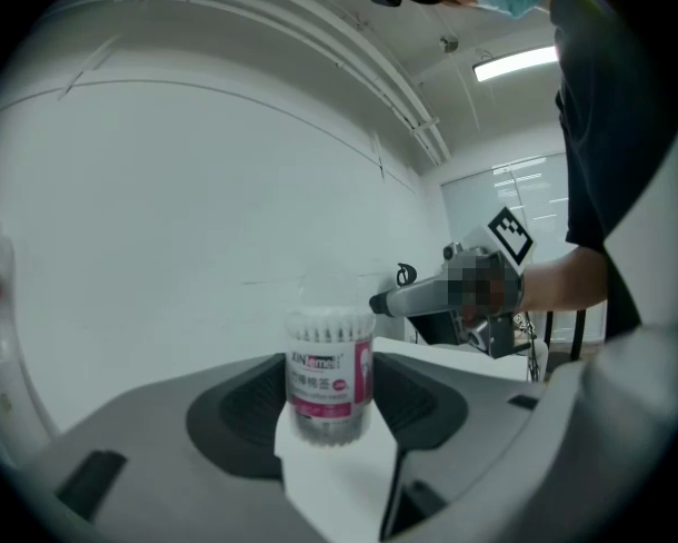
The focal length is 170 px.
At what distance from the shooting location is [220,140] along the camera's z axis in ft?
1.880

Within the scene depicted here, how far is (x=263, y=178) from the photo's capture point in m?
0.730

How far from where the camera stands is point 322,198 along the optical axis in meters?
0.987

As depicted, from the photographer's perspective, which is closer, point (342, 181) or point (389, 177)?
point (342, 181)

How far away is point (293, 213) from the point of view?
2.744 ft

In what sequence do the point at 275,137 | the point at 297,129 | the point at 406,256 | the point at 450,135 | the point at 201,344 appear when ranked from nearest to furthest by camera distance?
the point at 201,344 < the point at 275,137 < the point at 297,129 < the point at 406,256 < the point at 450,135

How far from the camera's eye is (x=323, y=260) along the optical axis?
0.940 m

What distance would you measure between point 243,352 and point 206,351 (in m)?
0.151

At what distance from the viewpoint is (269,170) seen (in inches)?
29.62

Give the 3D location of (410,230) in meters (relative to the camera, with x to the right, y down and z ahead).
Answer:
(0.854, -0.483, 1.893)

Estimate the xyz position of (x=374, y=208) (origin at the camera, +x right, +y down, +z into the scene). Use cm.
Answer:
(30.3, -54.1, 138.2)

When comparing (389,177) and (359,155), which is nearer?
(359,155)

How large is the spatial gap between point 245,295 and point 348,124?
1.798m

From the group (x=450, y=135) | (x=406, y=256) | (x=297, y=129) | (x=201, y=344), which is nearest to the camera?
(x=201, y=344)

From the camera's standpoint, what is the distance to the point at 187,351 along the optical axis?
446 millimetres

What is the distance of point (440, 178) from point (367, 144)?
1.659 m

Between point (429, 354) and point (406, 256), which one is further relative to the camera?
point (406, 256)

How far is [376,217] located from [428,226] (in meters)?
1.561

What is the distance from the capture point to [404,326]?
153.3cm

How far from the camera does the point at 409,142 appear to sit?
2671 millimetres

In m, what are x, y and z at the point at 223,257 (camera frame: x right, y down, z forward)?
(-0.458, -0.056, 0.586)

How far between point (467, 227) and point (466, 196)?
0.502m

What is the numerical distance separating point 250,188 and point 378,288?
42.23 inches
